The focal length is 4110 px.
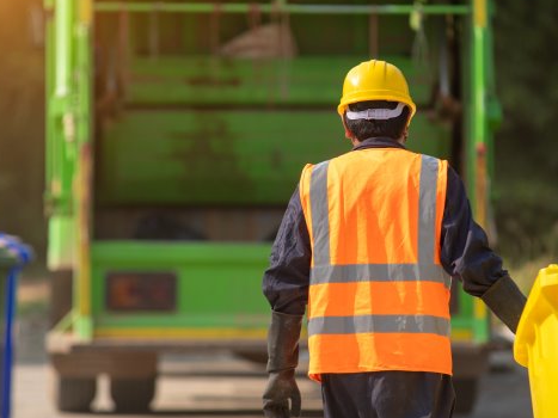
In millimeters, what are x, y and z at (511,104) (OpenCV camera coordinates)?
(2414, -1083, 42577)

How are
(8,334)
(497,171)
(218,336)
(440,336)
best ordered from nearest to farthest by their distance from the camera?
(440,336) → (8,334) → (218,336) → (497,171)

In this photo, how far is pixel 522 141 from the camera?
44.5 meters

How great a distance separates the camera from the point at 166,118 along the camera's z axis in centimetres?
2260

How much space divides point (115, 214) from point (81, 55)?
11.8ft

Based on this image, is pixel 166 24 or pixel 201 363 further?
pixel 201 363

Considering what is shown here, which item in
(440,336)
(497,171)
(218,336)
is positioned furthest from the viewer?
(497,171)

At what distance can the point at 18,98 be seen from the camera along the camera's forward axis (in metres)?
51.2

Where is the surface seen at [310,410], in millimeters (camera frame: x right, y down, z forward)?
(174, 1129, 23063)

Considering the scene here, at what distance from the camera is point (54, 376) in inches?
863

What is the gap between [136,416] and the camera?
72.2 feet

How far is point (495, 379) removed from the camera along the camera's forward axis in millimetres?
26227

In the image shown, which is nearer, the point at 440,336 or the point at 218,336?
the point at 440,336

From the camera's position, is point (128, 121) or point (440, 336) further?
point (128, 121)

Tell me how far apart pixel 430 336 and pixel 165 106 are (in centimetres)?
1272

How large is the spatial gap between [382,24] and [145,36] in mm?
1328

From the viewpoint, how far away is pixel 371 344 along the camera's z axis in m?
9.98

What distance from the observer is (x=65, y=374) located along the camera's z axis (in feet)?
66.4

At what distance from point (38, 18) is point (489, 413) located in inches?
131

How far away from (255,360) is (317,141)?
2738 millimetres

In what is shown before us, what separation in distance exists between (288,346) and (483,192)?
30.1 feet

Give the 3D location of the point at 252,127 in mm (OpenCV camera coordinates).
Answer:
(-145, -451, 22673)

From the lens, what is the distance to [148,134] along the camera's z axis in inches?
888
